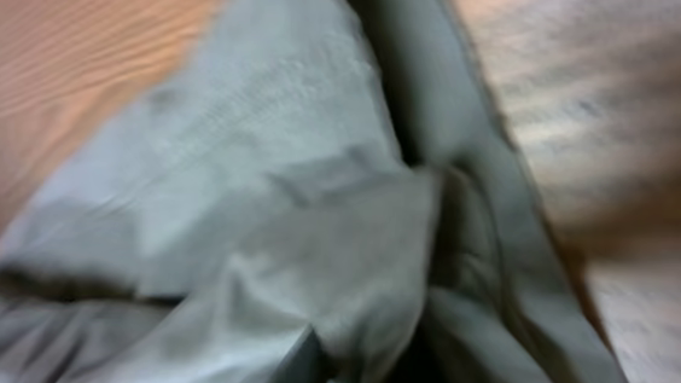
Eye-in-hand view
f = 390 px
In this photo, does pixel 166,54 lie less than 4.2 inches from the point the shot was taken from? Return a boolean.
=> False
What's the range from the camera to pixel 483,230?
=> The z-distance from the camera to pixel 483,230 is 11 centimetres.
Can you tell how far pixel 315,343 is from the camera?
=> Along the camera's viewing axis, pixel 315,343 is 8 centimetres out.
